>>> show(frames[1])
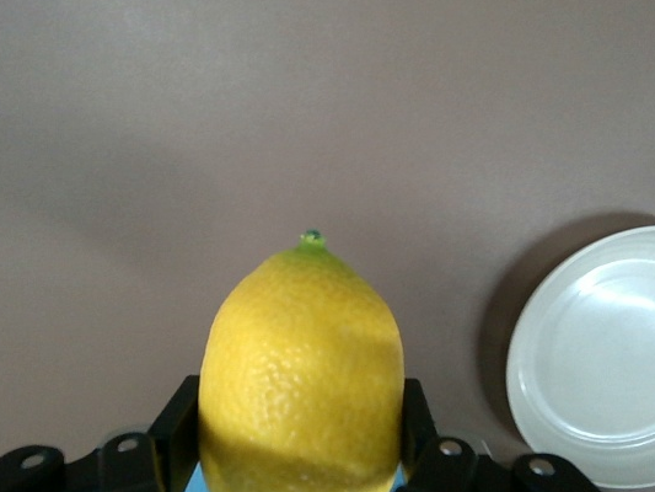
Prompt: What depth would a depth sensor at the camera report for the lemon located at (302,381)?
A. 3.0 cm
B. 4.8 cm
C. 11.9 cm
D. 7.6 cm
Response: C. 11.9 cm

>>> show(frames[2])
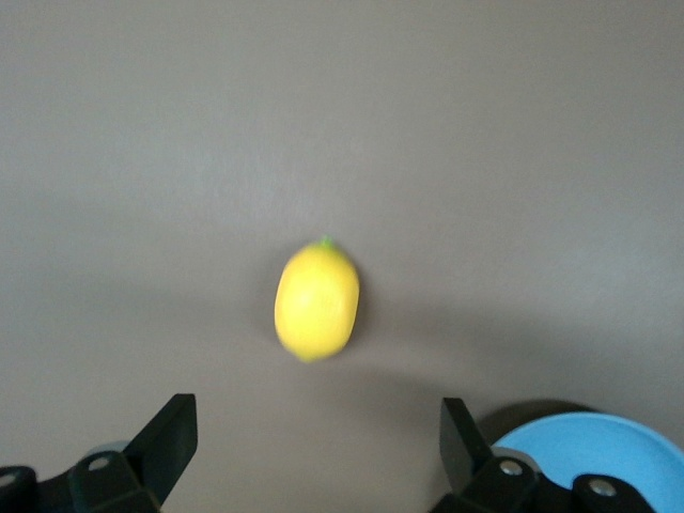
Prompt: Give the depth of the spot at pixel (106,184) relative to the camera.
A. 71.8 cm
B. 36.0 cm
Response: B. 36.0 cm

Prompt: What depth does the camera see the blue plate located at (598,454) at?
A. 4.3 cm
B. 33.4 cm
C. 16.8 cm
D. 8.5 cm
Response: B. 33.4 cm

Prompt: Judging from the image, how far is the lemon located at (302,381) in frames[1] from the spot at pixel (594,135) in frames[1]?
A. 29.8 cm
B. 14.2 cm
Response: A. 29.8 cm

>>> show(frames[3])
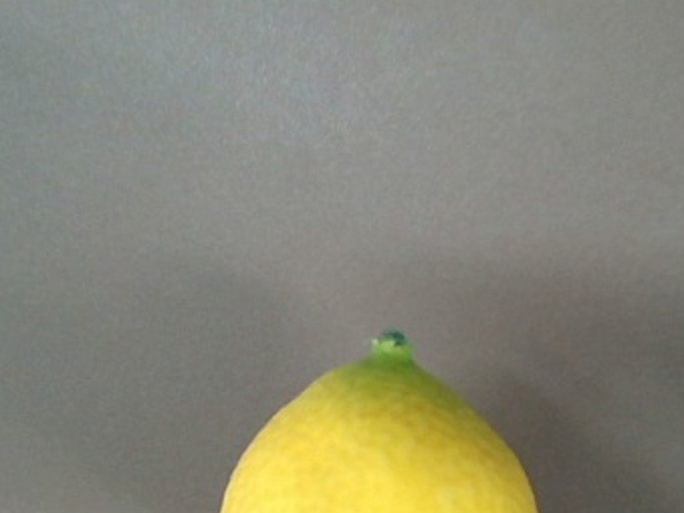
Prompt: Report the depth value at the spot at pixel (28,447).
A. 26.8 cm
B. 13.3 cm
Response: A. 26.8 cm

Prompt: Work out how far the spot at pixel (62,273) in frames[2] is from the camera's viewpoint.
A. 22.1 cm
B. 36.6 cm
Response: B. 36.6 cm

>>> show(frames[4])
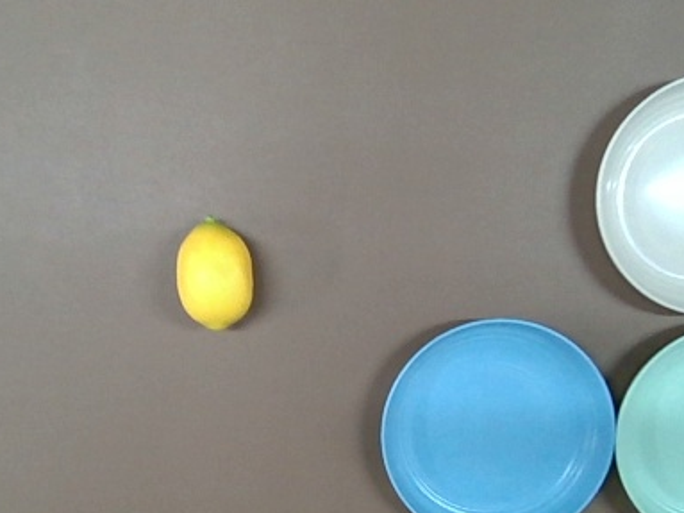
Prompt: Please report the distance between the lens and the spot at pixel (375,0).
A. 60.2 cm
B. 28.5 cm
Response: A. 60.2 cm

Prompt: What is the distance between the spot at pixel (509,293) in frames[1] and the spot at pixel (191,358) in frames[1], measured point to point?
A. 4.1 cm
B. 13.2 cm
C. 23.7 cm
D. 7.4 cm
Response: C. 23.7 cm

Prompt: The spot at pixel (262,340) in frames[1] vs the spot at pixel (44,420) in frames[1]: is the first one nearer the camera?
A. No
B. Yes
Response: B. Yes

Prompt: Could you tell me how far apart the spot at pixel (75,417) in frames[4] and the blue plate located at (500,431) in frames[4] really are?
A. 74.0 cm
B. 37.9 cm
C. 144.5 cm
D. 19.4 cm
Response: B. 37.9 cm

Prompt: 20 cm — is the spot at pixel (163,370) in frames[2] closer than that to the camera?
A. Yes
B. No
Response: B. No

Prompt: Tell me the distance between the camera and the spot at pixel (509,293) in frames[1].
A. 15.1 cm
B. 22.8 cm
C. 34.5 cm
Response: C. 34.5 cm

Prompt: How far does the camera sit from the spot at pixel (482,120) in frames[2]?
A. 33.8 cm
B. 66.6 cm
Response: A. 33.8 cm

